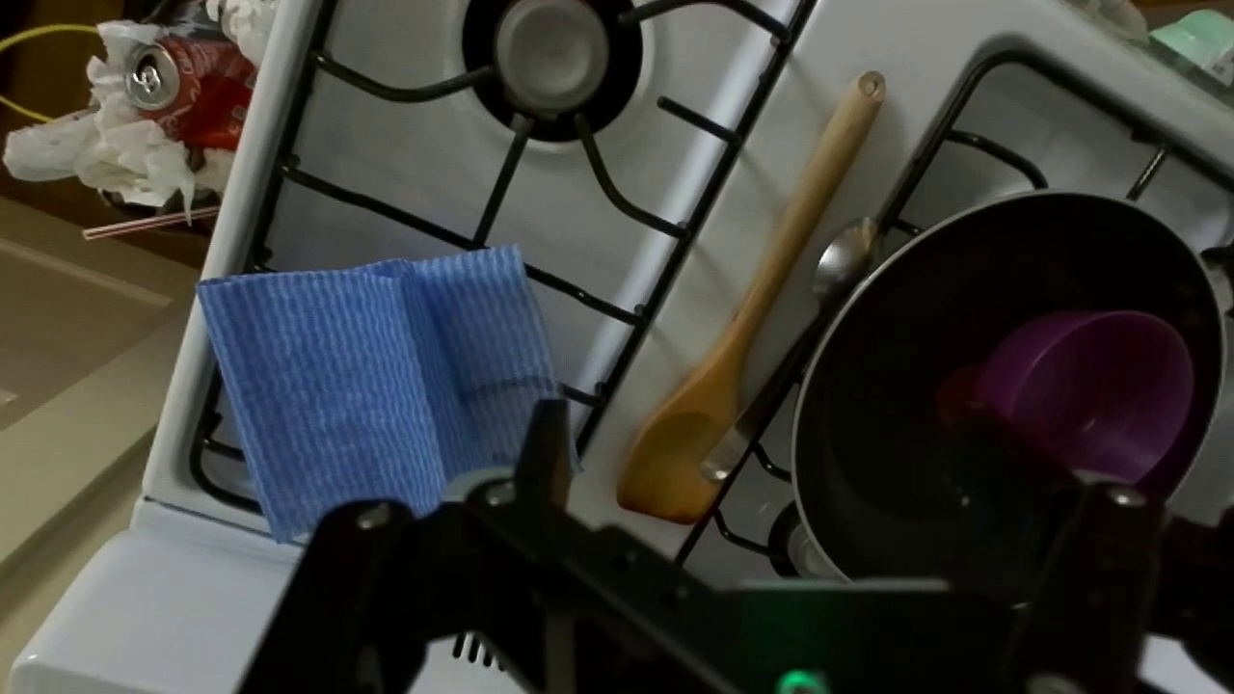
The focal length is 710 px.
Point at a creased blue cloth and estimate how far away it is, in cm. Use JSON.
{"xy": [352, 385], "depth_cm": 39.5}
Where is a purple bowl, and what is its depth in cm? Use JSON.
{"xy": [1095, 396], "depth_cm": 44.3}
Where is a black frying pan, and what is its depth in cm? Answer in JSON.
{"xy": [893, 425], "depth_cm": 45.4}
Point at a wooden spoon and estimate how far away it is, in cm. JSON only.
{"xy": [718, 382], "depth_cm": 44.5}
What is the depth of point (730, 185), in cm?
41.4
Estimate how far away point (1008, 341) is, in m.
0.43
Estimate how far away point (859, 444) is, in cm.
45.3
